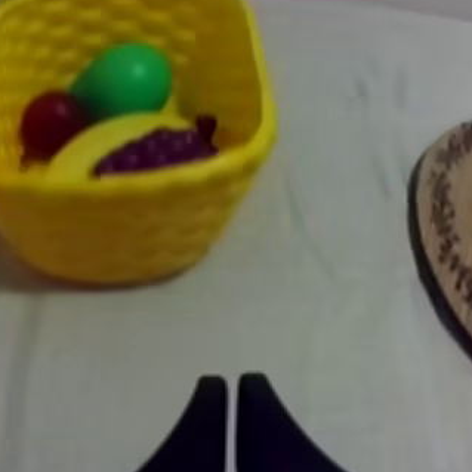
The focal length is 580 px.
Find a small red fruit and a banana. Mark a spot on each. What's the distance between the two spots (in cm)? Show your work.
Small red fruit: at (51, 119), depth ≈ 38.4 cm
Banana: at (110, 133), depth ≈ 35.4 cm
Gap in the image plane ≈ 5.2 cm
Depth gap = 38.4 - 35.4 = 3.0 cm
Distance = √(gap in the image plane² + depth gap²) = √(5.2² + 3.0²) = 6.0 cm
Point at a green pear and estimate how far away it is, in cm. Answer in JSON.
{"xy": [123, 76], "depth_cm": 39.5}
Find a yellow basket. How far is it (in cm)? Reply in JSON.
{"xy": [123, 225], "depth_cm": 29.3}
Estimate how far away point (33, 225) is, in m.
0.295
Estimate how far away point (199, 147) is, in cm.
34.0
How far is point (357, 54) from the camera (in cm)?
54.0
